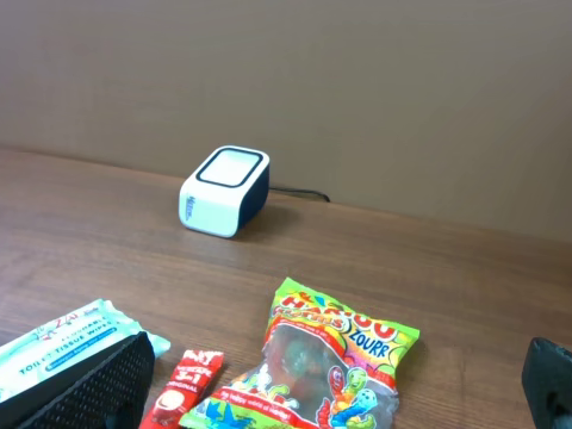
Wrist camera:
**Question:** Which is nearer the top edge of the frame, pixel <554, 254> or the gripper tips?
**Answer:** Pixel <554, 254>

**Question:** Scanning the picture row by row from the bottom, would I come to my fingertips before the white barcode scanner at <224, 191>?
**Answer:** Yep

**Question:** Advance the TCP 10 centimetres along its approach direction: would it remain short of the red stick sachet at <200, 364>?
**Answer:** Yep

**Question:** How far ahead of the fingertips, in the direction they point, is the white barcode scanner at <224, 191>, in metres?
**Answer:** Approximately 0.388 metres

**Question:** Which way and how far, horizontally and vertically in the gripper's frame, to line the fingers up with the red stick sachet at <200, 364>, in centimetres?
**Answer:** Left 11.0 centimetres, then down 16.5 centimetres

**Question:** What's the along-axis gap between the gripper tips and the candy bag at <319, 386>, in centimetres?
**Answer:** Approximately 12.7 centimetres

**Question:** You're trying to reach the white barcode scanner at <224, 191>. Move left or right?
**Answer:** Left

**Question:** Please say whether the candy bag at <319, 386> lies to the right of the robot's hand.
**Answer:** Nope

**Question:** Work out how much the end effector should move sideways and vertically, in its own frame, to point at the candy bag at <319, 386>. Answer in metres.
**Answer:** Left 0.014 metres, then down 0.155 metres

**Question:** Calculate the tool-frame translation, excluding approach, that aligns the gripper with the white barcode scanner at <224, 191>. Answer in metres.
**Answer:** Left 0.148 metres, then down 0.109 metres

